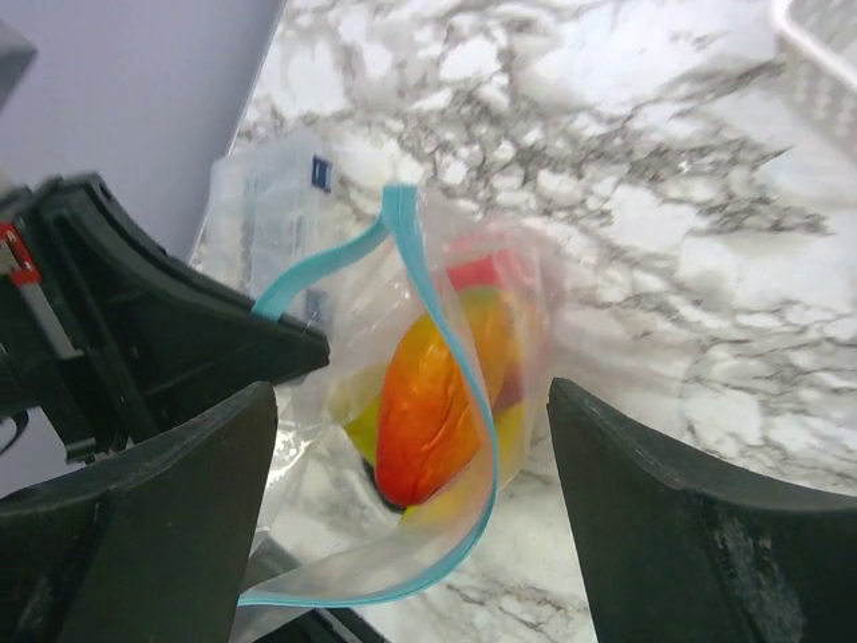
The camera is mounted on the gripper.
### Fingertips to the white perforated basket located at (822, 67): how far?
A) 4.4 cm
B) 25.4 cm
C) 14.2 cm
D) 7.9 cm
B)

